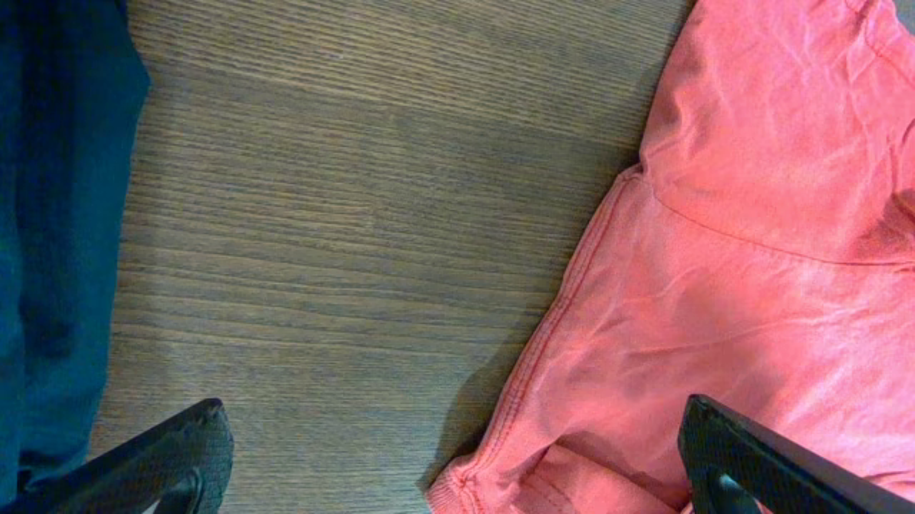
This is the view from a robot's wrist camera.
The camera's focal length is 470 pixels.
Relative to my fingertips, how far to the side is the T-shirt located at x=735, y=299?
1: 15 cm left 2: 15 cm right
2
Find the depth of the T-shirt located at x=735, y=299.
1: 69 cm 2: 25 cm 3: 41 cm
2
